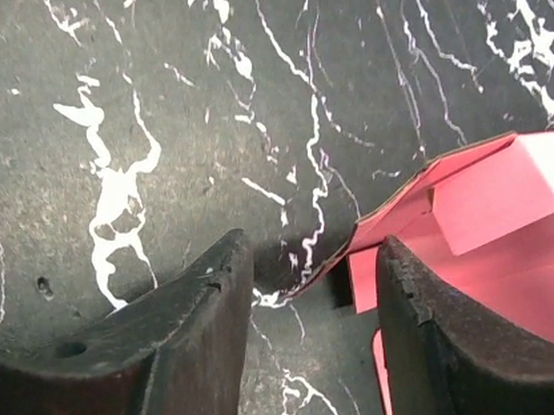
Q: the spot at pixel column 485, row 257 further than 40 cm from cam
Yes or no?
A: No
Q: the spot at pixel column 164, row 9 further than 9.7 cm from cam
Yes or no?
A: Yes
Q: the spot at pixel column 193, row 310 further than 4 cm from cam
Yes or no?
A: Yes
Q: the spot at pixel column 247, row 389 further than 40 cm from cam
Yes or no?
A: No
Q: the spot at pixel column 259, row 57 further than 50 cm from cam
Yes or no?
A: No
